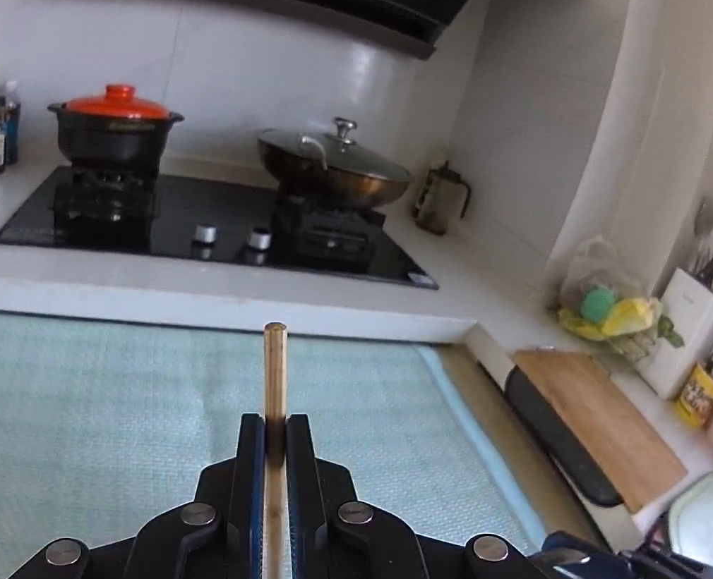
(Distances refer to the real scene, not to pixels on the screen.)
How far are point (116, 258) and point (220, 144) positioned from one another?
54.7cm

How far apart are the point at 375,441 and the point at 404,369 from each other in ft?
0.53

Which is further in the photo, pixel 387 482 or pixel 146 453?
pixel 387 482

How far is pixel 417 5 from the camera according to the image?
2.756 ft

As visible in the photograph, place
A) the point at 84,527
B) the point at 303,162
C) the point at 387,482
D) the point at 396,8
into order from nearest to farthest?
the point at 84,527 → the point at 387,482 → the point at 303,162 → the point at 396,8

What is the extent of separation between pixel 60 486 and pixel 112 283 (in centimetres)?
27.3

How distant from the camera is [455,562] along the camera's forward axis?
0.221 feet

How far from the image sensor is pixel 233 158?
1.01 meters

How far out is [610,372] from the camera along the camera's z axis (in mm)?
749

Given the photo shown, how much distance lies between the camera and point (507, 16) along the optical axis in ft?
3.15

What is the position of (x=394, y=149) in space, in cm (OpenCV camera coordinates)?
(11.5, -38.3, 115.5)

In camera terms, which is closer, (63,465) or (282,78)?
(63,465)

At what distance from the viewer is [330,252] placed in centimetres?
78.2

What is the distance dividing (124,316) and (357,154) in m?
0.50

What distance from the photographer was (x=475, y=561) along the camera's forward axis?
6.3cm

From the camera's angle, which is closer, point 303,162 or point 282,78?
point 303,162

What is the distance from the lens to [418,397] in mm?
592

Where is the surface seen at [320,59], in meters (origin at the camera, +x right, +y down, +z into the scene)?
(-0.064, -0.565, 0.966)

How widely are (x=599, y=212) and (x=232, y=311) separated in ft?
2.62

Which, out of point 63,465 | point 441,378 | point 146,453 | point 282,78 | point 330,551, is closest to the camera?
point 330,551

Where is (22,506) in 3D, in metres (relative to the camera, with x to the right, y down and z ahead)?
(-0.271, 0.182, 0.251)

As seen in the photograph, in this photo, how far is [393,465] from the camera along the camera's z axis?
46.5cm

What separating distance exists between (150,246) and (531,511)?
25.18 inches
